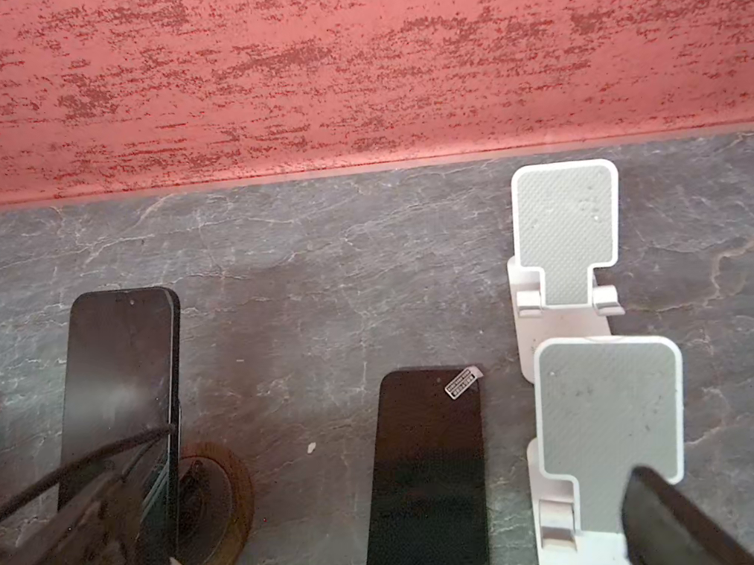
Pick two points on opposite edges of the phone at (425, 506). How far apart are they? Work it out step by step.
Physical span ~ 7.1 cm
Endpoints: (371, 506), (486, 506)
Span in pixels = 486 - 371 = 115 px
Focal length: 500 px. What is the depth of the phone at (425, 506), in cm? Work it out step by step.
Depth = focal length * physical span / span in pixels = 500 * 7.1 / 115 = 30.9 cm
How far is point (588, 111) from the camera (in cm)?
52.4
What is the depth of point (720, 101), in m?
0.51
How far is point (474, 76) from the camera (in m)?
0.50
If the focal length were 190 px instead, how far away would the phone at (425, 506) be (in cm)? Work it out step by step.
Depth = focal length * physical span / span in pixels = 190 * 7.1 / 115 = 11.7 cm
